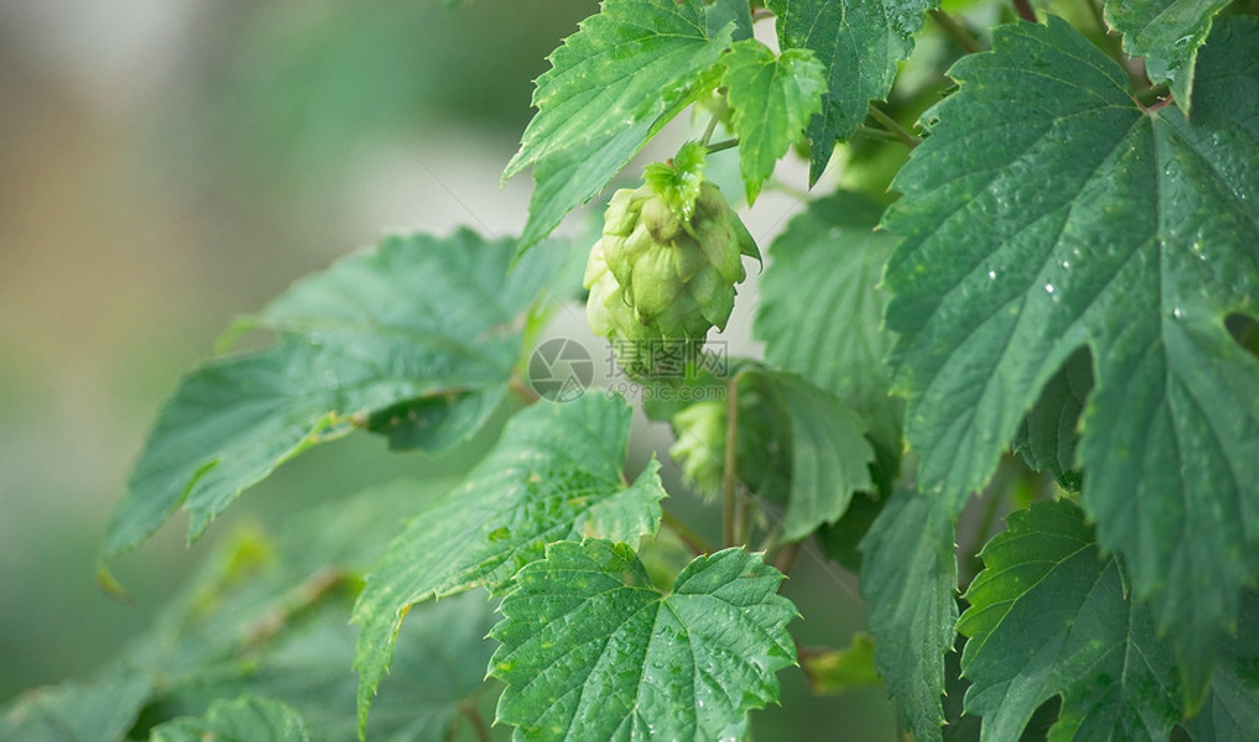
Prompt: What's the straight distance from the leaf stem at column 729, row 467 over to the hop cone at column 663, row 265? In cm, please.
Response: 6.1cm

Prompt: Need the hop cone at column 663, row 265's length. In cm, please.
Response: 3.2cm

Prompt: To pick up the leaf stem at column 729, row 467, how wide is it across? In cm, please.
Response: 0.2cm

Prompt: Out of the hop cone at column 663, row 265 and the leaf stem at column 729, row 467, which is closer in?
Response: The hop cone

